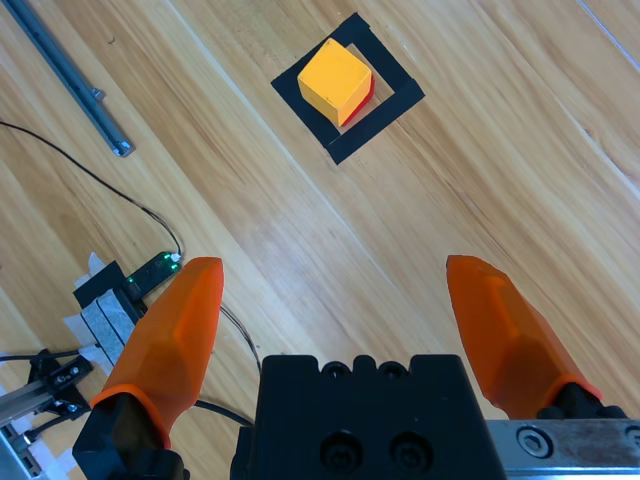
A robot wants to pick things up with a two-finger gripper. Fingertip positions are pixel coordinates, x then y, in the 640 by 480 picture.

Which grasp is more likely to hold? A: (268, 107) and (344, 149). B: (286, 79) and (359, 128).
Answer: B

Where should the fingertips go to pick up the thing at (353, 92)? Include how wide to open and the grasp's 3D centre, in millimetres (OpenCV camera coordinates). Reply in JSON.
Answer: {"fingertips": [[308, 121], [366, 55]], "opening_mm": 72, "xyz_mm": [15, -134, 329]}

